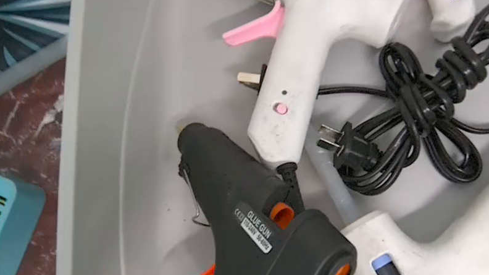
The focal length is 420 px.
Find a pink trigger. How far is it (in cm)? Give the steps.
Pixel: (267, 25)
Opposite edges: (232, 46), (283, 15)
Size in the image = sqrt((283 - 232)^2 + (46 - 15)^2) = 60 px
Physical size ≈ 4.0 cm
Depth = focal length * physical size / size in the image = 420 * 4.0 / 60 = 28.0 cm
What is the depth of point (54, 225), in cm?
32.3
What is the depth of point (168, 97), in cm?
31.6
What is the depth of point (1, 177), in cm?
30.6
